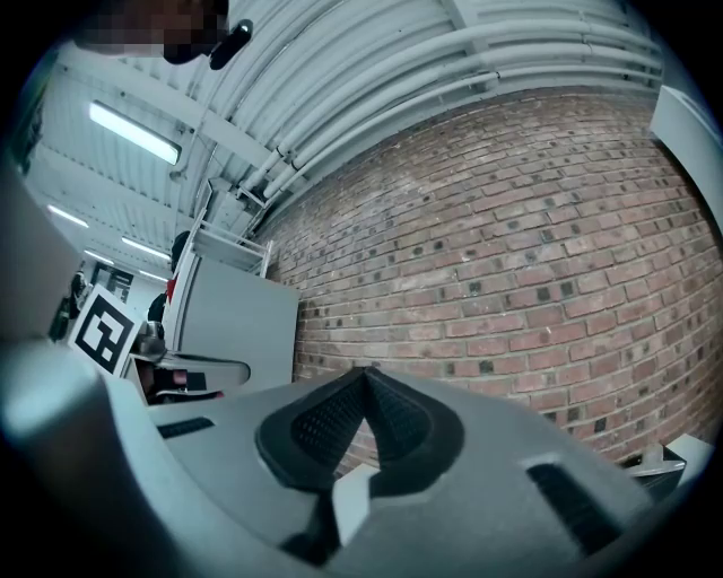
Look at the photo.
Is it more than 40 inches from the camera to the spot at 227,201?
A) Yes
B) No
A
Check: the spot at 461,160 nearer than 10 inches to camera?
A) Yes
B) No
B
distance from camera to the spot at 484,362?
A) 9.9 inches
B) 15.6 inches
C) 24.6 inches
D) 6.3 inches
B
